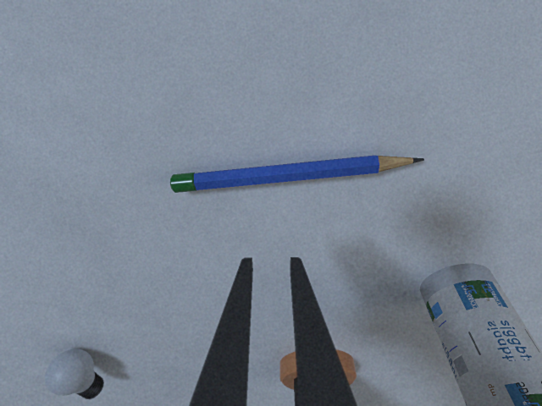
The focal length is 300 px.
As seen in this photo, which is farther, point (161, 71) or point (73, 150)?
point (73, 150)

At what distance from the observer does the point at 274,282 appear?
25.3cm

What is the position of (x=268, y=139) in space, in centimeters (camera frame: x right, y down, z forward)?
(-0.1, -3.4, 16.2)

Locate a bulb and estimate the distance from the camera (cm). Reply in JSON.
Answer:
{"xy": [74, 375], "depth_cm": 31.6}

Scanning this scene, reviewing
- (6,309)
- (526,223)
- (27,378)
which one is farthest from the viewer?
(27,378)

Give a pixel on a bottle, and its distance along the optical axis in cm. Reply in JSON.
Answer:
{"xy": [483, 337], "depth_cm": 19.7}

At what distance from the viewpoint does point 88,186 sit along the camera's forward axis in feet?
0.603

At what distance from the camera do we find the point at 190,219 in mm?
203

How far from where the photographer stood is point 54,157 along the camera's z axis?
0.170 m

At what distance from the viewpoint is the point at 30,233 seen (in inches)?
8.36

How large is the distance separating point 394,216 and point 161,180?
150 mm

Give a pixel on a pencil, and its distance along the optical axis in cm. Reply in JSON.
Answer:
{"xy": [287, 172], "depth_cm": 16.5}

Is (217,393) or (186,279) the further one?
(186,279)

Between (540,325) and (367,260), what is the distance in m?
0.222

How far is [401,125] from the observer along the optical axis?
156 mm

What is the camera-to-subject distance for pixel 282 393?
45.3cm

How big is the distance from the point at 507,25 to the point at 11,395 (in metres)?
0.700

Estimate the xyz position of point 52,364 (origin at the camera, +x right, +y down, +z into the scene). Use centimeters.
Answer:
(-23.0, 16.9, 31.9)

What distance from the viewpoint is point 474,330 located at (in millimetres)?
202

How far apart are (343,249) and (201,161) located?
12.1 cm
